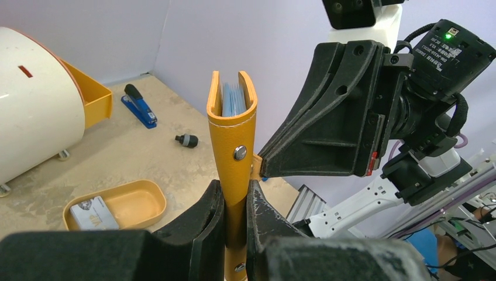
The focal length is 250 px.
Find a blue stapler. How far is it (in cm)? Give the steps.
Location: (133, 100)
Opposite edges: (124, 90), (156, 125)
Size in pixels = sqrt((156 - 124)^2 + (125 - 90)^2) = 47 px
Physical size ≈ 14.6 cm
Distance from the camera = focal length * physical size / size in pixels = 250 * 14.6 / 47 = 77.7 cm
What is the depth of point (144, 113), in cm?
75.3
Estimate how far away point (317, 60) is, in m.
0.203
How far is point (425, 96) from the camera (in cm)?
23.9
